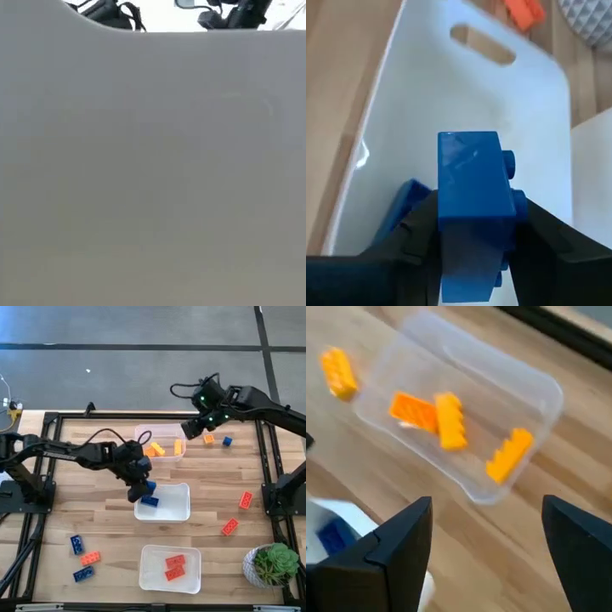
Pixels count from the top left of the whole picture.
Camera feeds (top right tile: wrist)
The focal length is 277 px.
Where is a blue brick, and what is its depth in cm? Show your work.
Position in the image: (468, 200)
Endpoints: (438, 216), (515, 216)
Size in pixels = 515 - 438 = 77 px
Physical size: about 2.1 cm
Depth = focal length * physical size / size in pixels = 277 * 2.1 / 77 = 7.6 cm
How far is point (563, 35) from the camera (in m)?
0.394
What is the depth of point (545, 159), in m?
0.209
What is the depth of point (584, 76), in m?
0.392
